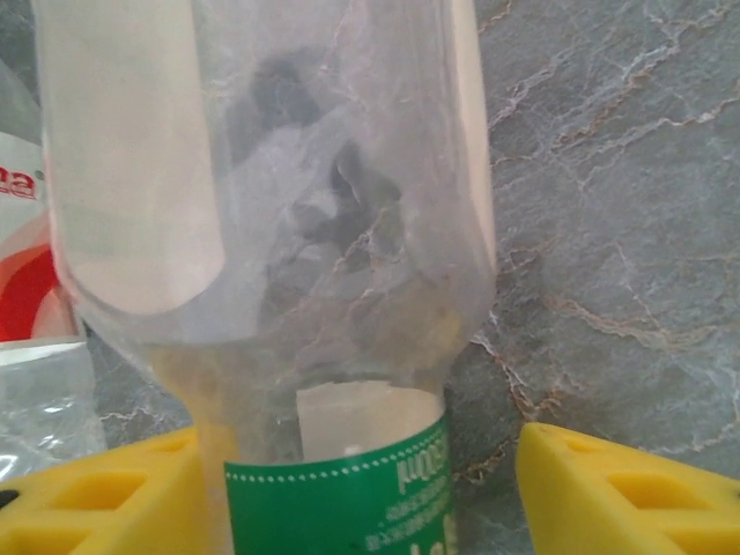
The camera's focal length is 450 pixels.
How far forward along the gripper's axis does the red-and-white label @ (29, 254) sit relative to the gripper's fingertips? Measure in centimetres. 2
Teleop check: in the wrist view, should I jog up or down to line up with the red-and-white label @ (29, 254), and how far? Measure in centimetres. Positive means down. -3
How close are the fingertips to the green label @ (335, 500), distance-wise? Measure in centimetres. 4
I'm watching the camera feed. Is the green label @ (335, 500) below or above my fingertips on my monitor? below
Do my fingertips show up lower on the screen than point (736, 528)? no
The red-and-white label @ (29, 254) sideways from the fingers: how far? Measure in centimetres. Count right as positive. -8
